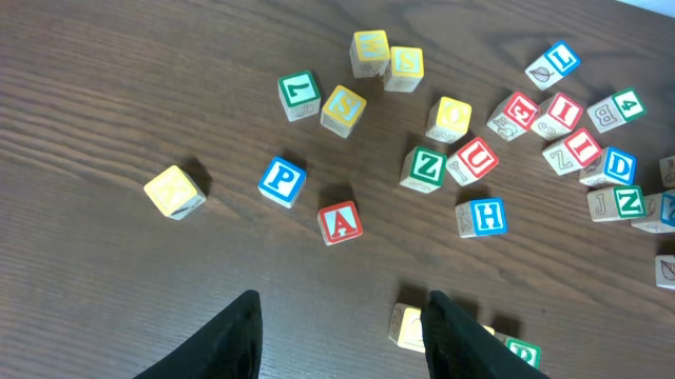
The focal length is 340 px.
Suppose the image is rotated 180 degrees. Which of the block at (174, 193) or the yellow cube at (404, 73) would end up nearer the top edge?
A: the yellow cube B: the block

B

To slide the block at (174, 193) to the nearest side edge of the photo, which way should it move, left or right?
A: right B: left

B

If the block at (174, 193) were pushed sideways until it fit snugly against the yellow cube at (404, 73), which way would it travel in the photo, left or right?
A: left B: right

B

